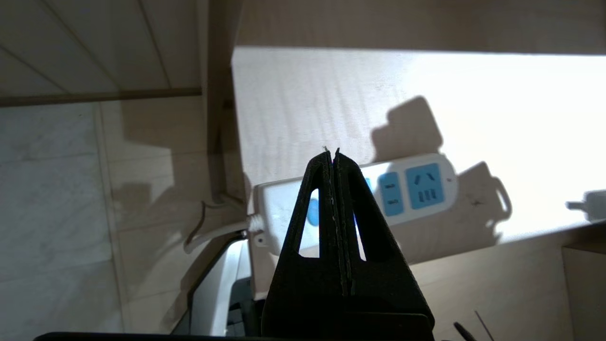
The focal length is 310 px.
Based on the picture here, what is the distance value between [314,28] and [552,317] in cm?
180.7

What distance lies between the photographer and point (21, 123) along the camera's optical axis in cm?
83.7

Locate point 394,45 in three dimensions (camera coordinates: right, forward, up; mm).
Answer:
(86, 289, 116)

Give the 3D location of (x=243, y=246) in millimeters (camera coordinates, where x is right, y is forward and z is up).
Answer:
(-144, 749, -184)

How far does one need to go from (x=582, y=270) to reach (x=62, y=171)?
2021mm

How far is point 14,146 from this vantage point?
2.757 feet

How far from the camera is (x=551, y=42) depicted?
0.357 m

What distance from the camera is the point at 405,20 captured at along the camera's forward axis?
0.293 metres

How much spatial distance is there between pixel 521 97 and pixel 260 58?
29.2 centimetres

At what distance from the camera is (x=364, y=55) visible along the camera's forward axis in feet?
0.913

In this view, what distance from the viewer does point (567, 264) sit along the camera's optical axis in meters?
1.407

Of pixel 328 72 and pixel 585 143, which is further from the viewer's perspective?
pixel 585 143

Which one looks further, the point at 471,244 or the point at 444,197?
the point at 471,244

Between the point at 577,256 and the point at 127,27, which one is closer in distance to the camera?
the point at 127,27

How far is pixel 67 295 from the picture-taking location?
0.866 metres

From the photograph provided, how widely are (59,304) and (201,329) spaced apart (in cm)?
46.7

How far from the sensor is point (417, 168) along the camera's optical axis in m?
0.257

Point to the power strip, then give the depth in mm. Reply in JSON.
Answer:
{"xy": [413, 186], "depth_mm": 255}
